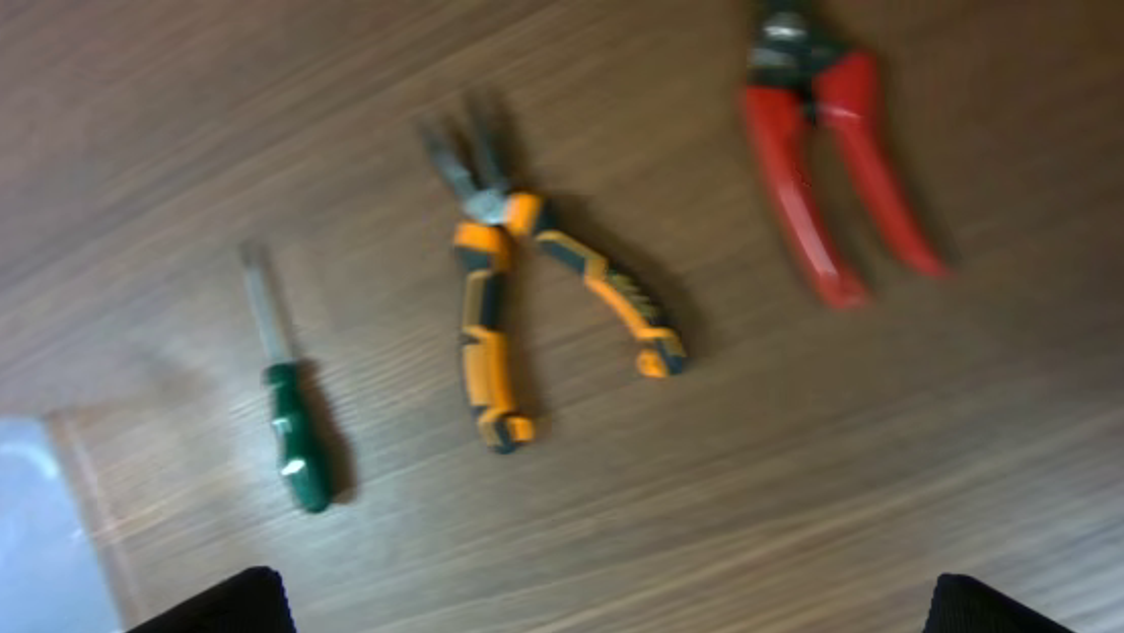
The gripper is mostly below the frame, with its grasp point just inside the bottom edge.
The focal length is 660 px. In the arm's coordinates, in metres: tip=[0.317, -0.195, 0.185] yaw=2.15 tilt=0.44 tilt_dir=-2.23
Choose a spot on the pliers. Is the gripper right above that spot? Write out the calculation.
Pliers: at (812, 78)
Where the gripper would land: (680, 437)
Error right in the picture ≈ 0.053 m
Error up in the picture ≈ 0.147 m
Picture right, in the arm's axes = (cos(yaw), sin(yaw)) = (cos(2.15), sin(2.15)) = (-0.547, 0.837)
Picture up, in the arm's axes = (-sin(yaw), cos(yaw)) = (-0.837, -0.547)
Move = error right × picture right + error up × picture up = 0.053 × (-0.547, 0.837) + 0.147 × (-0.837, -0.547) = (-0.152, -0.036) m
Target = tip + move = (0.317, -0.195) + (-0.152, -0.036) = (0.165, -0.231) m
Length of the move = √((-0.152)² + (-0.036)²) = 0.156 m
Lined up (within 0.02 m)? 0.156 ≥ 0.02, so no
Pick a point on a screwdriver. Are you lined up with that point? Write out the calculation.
Screwdriver: at (303, 455)
Where the gripper would land: (680, 437)
Error right in the picture ≈ -0.175 m
Error up in the picture ≈ -0.012 m
Picture right, in the arm's axes = (cos(yaw), sin(yaw)) = (cos(2.15), sin(2.15)) = (-0.547, 0.837)
Picture up, in the arm's axes = (-sin(yaw), cos(yaw)) = (-0.837, -0.547)
Move = error right × picture right + error up × picture up = -0.175 × (-0.547, 0.837) + (-0.012) × (-0.837, -0.547) = (0.106, -0.140) m
Target = tip + move = (0.317, -0.195) + (0.106, -0.140) = (0.423, -0.335) m
Length of the move = √(0.106² + (-0.140)²) = 0.176 m
Lined up (within 0.02 m)? 0.176 ≥ 0.02, so no
